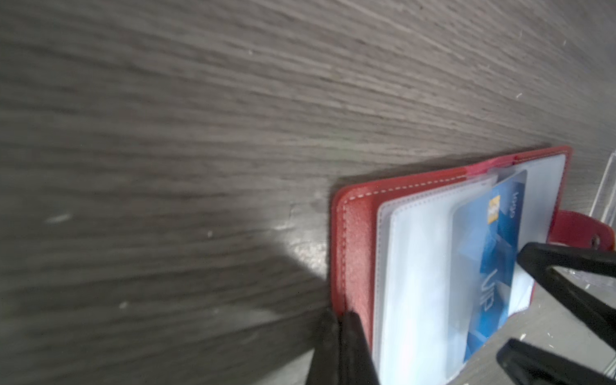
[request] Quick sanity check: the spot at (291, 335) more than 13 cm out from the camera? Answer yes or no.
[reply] No
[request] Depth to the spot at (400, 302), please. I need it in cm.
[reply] I'd say 9.9 cm.
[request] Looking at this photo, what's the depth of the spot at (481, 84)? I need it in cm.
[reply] About 9.7 cm.
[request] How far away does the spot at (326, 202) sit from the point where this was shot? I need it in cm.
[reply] It's roughly 8.1 cm from the lens.
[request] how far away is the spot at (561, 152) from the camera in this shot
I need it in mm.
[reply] It's roughly 142 mm from the lens.
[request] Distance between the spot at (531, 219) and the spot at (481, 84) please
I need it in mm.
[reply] Roughly 83 mm.
